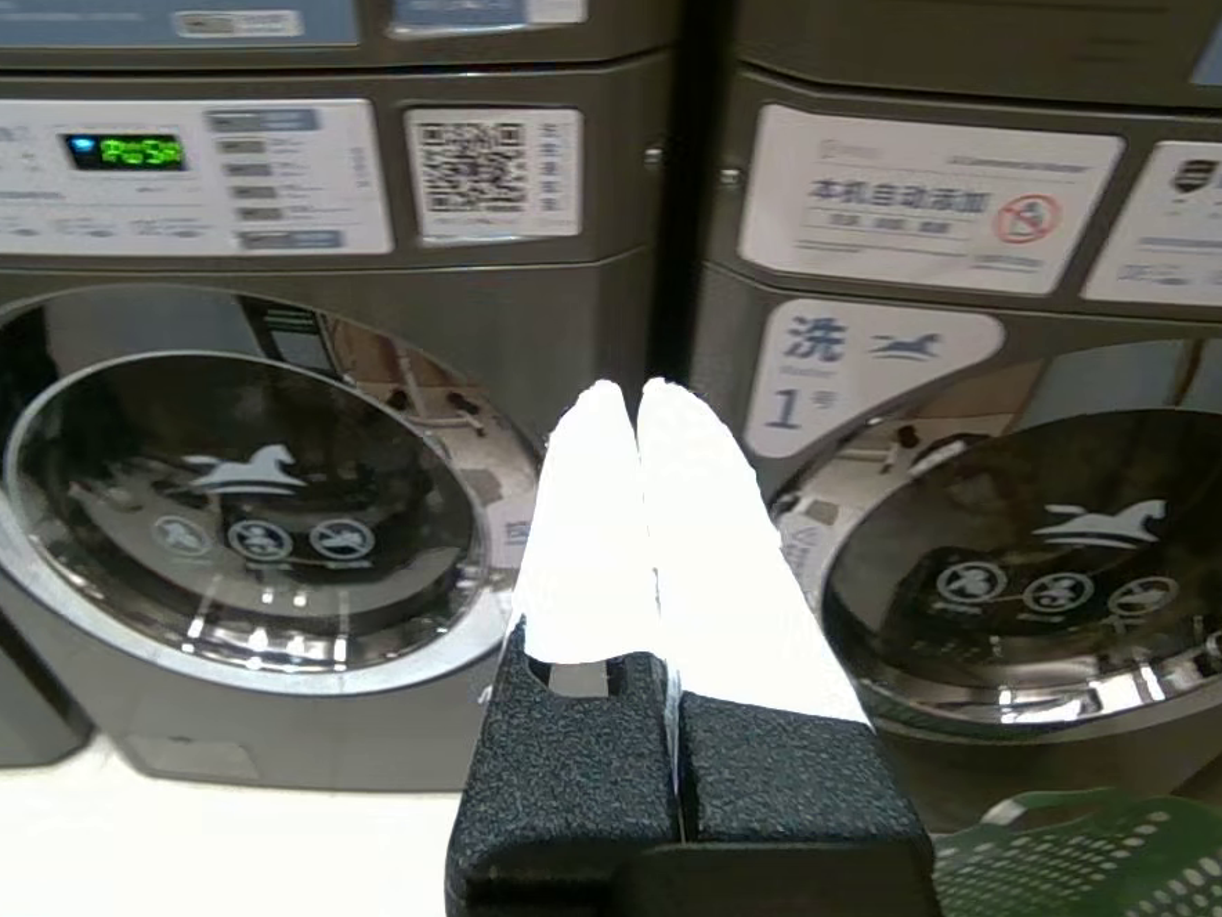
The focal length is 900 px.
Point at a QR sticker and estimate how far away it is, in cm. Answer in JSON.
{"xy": [496, 155], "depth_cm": 55.0}
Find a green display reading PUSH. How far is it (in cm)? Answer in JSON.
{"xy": [104, 152], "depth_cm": 53.8}
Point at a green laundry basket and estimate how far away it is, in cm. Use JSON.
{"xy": [1148, 860], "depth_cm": 102.4}
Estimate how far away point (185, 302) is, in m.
0.632
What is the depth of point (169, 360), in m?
0.685
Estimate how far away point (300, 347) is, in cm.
66.5
